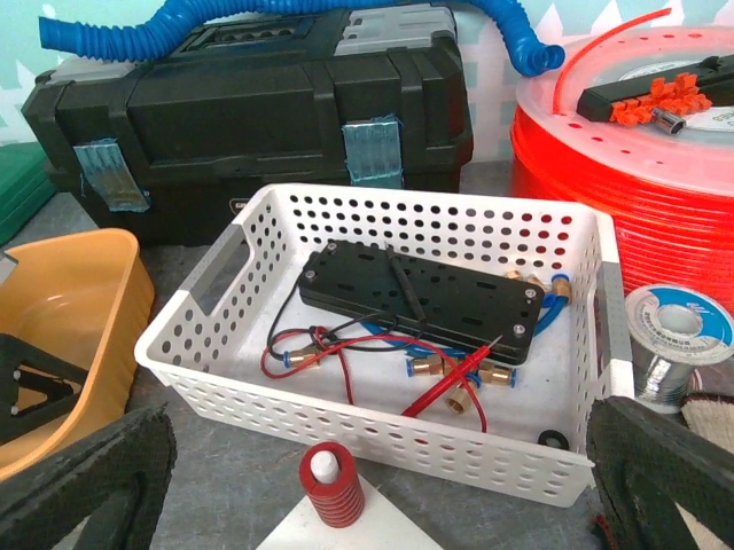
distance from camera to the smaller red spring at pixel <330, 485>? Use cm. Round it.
Its depth is about 23 cm.

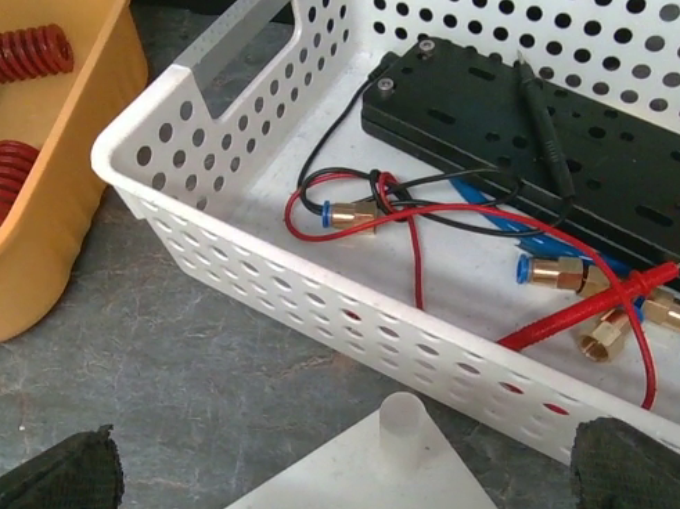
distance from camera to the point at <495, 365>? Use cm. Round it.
Its depth is about 16 cm.

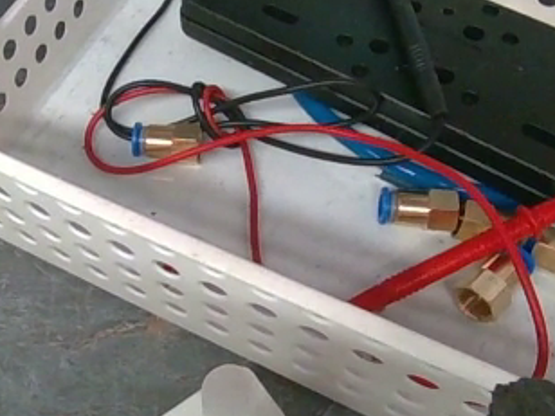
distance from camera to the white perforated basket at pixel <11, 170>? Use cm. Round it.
Its depth is about 18 cm.

